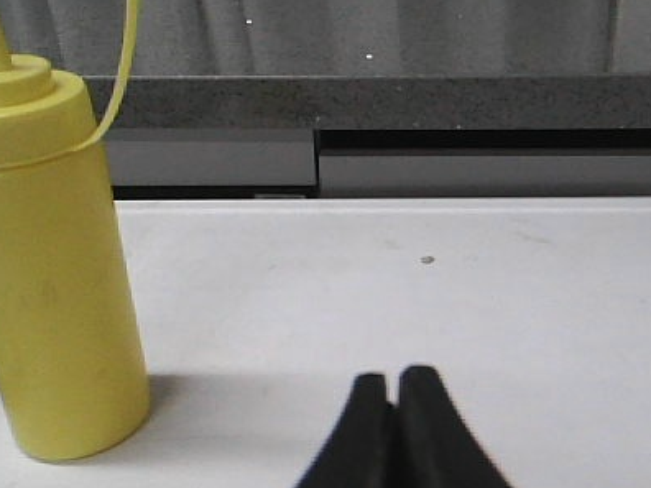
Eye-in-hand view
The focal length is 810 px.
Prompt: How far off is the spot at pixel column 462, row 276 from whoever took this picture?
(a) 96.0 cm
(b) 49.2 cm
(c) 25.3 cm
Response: (b) 49.2 cm

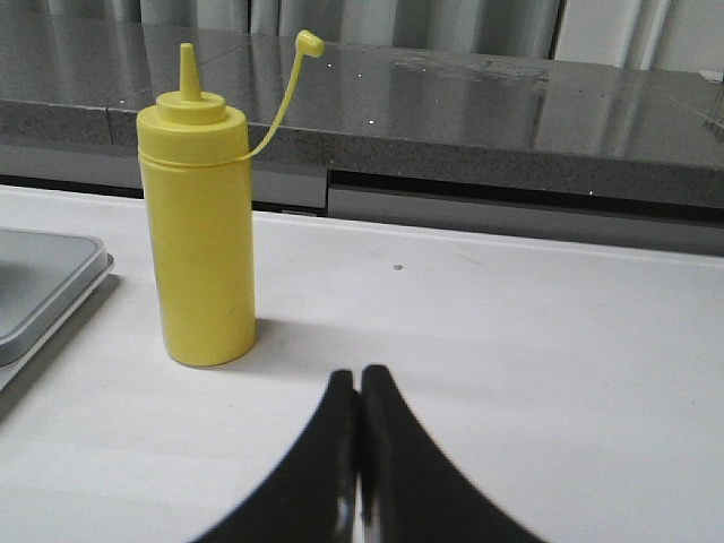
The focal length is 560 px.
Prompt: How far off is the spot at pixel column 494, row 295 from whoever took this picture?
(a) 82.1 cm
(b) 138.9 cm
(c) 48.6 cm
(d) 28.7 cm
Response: (c) 48.6 cm

